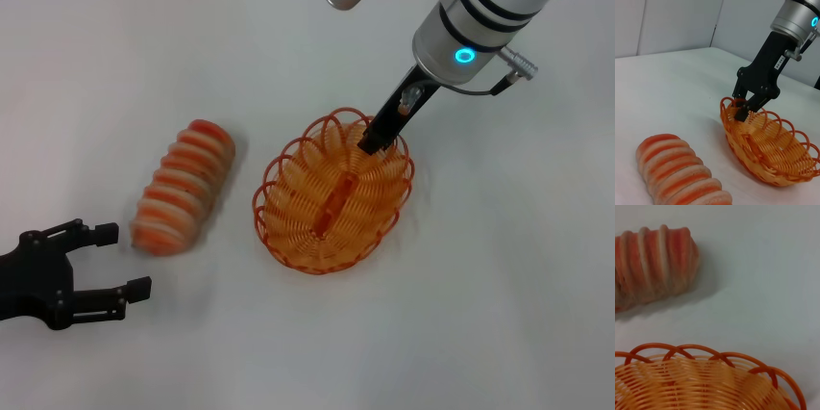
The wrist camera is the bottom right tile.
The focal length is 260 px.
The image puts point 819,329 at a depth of 214 mm.
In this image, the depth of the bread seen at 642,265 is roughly 210 mm.
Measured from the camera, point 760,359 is 212 mm away.
